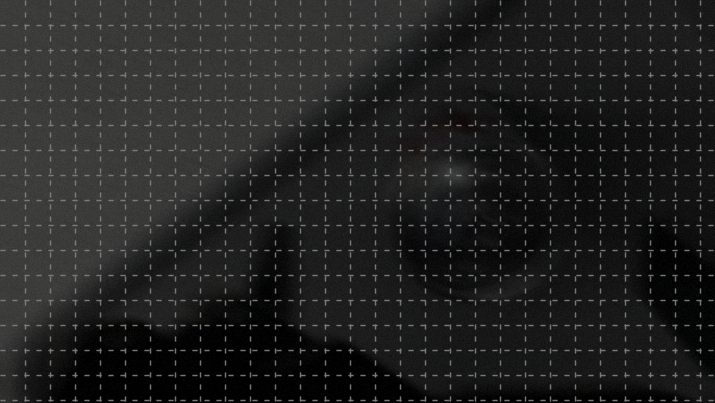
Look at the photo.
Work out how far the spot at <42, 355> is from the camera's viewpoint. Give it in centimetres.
34.7
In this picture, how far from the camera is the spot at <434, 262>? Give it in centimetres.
20.8
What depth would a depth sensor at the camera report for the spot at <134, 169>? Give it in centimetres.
31.9
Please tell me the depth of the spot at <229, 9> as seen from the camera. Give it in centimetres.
29.1
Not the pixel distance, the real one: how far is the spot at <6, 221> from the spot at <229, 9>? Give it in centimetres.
16.2
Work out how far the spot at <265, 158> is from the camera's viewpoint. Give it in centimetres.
30.5
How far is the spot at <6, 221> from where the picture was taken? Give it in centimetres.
33.2
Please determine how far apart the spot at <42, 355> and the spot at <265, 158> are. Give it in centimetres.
16.7
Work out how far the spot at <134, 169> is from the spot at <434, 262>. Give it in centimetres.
17.8
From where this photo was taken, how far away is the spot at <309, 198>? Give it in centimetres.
31.9
